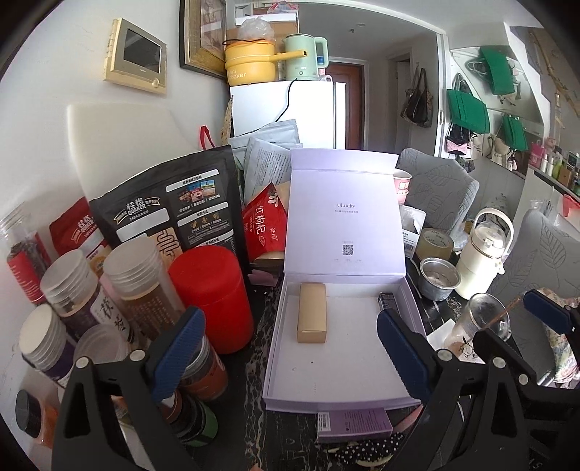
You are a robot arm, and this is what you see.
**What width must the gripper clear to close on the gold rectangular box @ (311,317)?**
About 4.4 cm across.

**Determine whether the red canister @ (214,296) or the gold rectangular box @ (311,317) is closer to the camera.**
The red canister.

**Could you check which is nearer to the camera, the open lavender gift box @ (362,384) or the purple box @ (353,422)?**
Should be the purple box.

